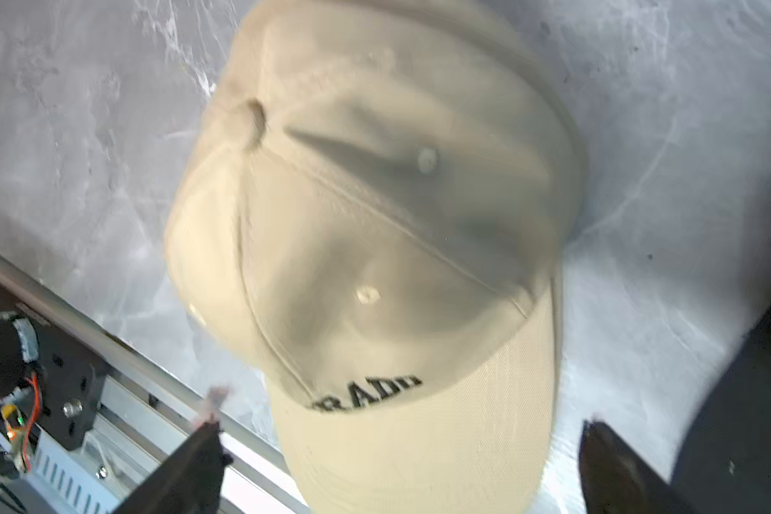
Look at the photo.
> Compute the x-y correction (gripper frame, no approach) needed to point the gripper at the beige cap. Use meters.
0.008 meters to the left and 0.027 meters up
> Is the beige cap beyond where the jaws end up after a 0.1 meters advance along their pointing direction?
No
